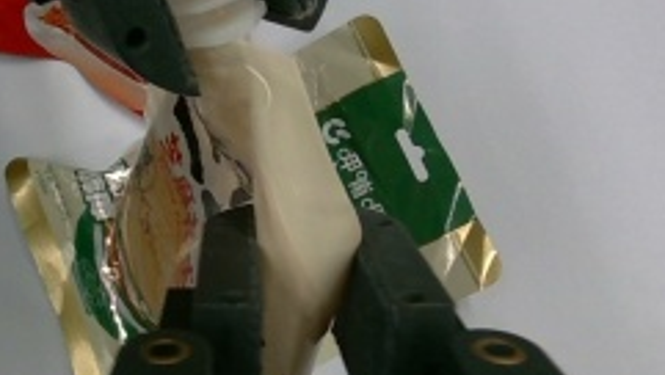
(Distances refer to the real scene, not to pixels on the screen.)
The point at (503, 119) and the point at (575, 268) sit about 8.0cm from each other.
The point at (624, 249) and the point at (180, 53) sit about 28.6cm from each other.
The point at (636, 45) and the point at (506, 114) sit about 9.8cm from each other.
